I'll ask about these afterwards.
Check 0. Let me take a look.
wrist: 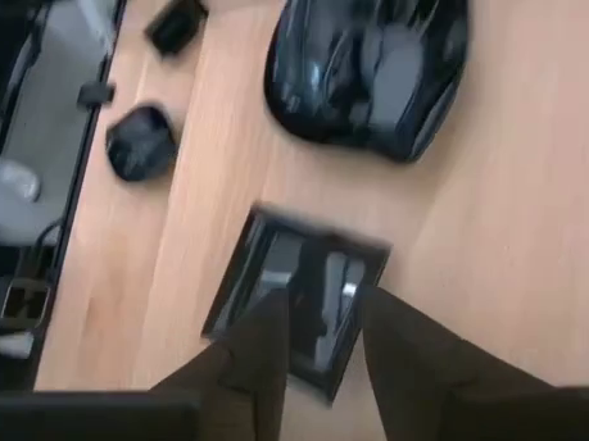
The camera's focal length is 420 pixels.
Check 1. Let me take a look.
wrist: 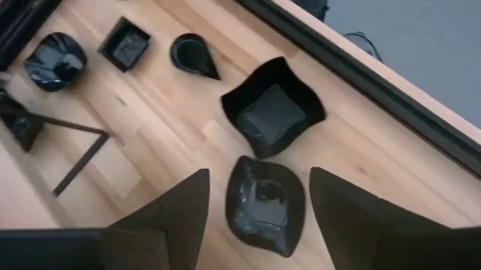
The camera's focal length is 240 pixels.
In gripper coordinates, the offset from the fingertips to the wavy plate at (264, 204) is 0.017 metres right, 0.104 metres down and 0.124 metres forward.
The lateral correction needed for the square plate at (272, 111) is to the right.
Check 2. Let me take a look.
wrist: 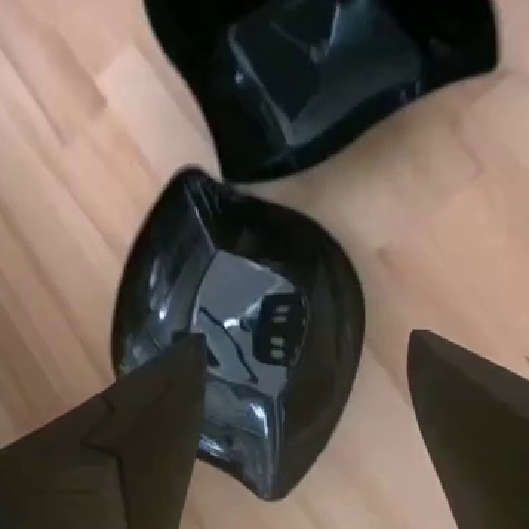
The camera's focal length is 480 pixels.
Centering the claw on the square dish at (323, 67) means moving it 0.010 metres right and 0.064 metres up.
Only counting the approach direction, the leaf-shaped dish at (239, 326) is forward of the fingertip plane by 0.044 metres.
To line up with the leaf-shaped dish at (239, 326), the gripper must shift left.
